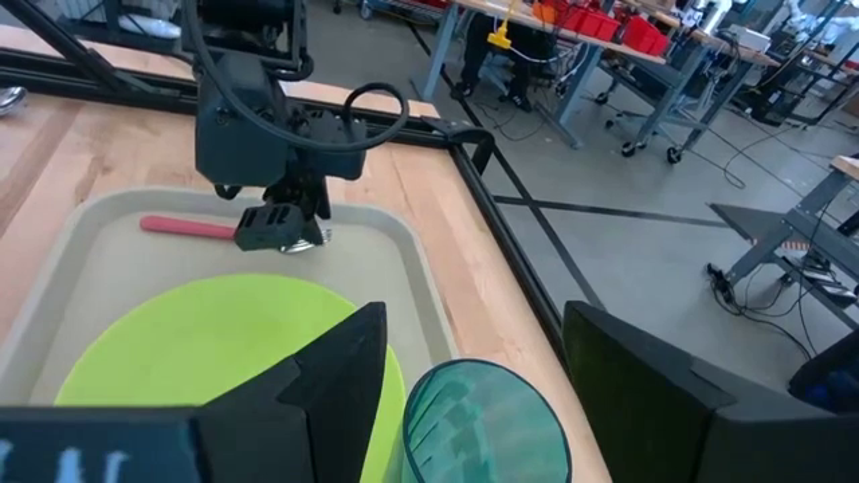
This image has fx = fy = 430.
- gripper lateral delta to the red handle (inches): left by 11.7
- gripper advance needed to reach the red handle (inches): 12.7
